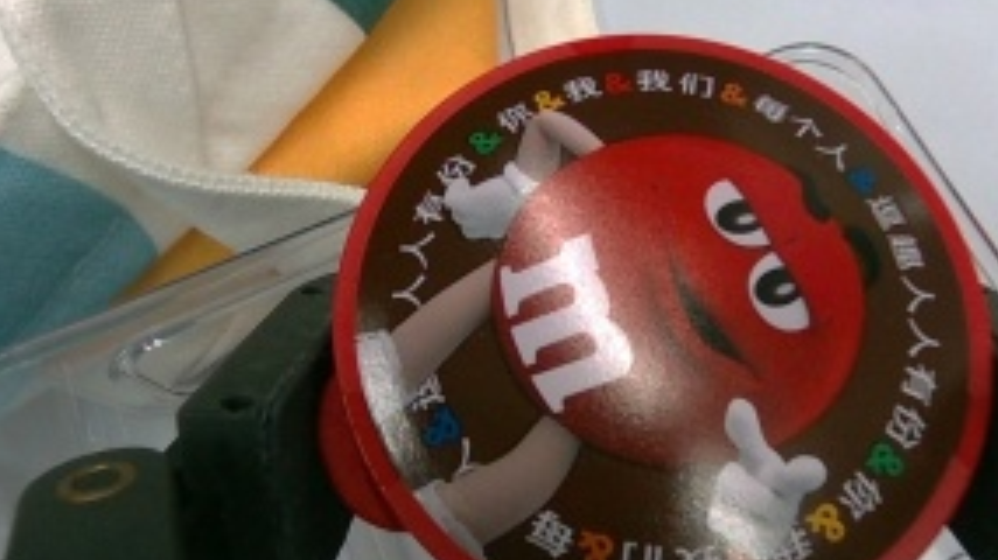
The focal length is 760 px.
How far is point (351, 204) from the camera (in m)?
0.119
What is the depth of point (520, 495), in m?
0.071
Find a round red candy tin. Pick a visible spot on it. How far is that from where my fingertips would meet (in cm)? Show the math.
Where the fingertips would meet: at (629, 309), depth ~ 11.2 cm
Round red candy tin: at (660, 320), depth ~ 7.6 cm
Ahead = object depth - fingertip depth = 7.6 - 11.2 = -3.6 cm
Right of the fingertips ~ 0.0 cm
Down from the fingertips ~ -0.1 cm
Distance = sqrt(ahead**2 + right**2 + down**2) = sqrt((-3.6)**2 + 0.0**2 + (-0.1)**2) = 3.6 cm
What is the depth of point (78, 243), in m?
0.117
